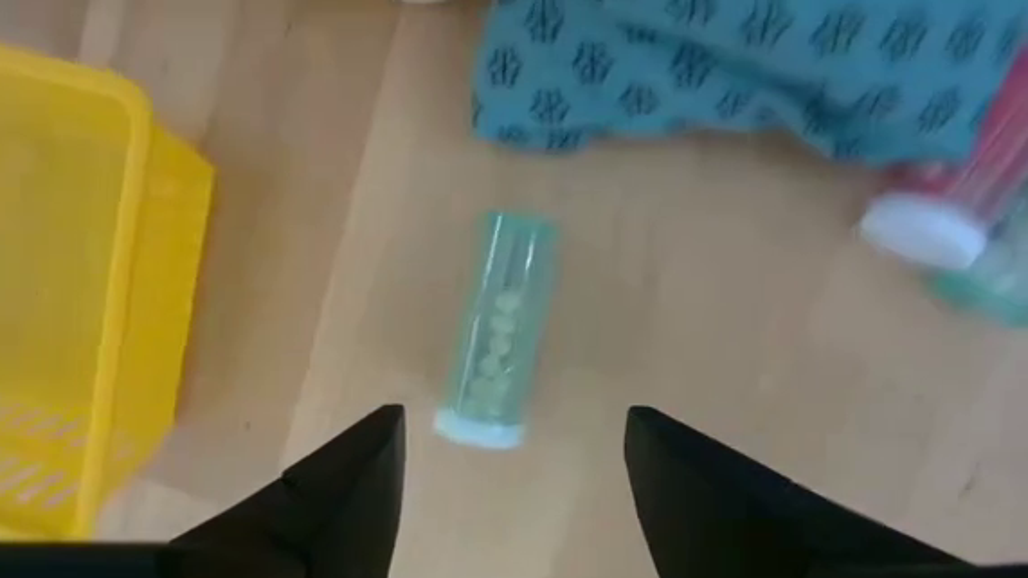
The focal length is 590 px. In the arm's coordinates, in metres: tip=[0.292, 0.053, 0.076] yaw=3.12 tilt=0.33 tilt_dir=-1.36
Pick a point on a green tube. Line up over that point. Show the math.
Green tube: at (495, 325)
Spot straight below the gripper: (508, 390)
Offset right in the picture ~ -0.003 m
Offset up in the picture ~ 0.019 m
Picture right, in the arm's axes = (cos(yaw), sin(yaw)) = (cos(3.12), sin(3.12)) = (-1.000, 0.022)
Picture up, in the arm's axes = (-sin(yaw), cos(yaw)) = (-0.022, -1.000)
Move = offset right * picture right + offset up * picture up = -0.003 * (-1.000, 0.022) + 0.019 * (-0.022, -1.000) = (0.003, -0.019) m
Target = tip + move = (0.292, 0.053) + (0.003, -0.019) = (0.295, 0.034) m
Length of the move = sqrt(0.003**2 + (-0.019)**2) = 0.019 m
Lined up already (within 0.02 m)? 0.019 < 0.02, so yes
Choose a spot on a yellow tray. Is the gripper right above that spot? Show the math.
Yellow tray: at (2, 287)
Spot straight below the gripper: (508, 390)
Offset right in the picture ~ -0.160 m
Offset up in the picture ~ 0.032 m
Picture right, in the arm's axes = (cos(yaw), sin(yaw)) = (cos(3.12), sin(3.12)) = (-1.000, 0.022)
Picture up, in the arm's axes = (-sin(yaw), cos(yaw)) = (-0.022, -1.000)
Move = offset right * picture right + offset up * picture up = -0.160 * (-1.000, 0.022) + 0.032 * (-0.022, -1.000) = (0.159, -0.036) m
Target = tip + move = (0.292, 0.053) + (0.159, -0.036) = (0.451, 0.017) m
Length of the move = sqrt(0.159**2 + (-0.036)**2) = 0.163 m
Lined up (within 0.02 m)? 0.163 >= 0.02, so no
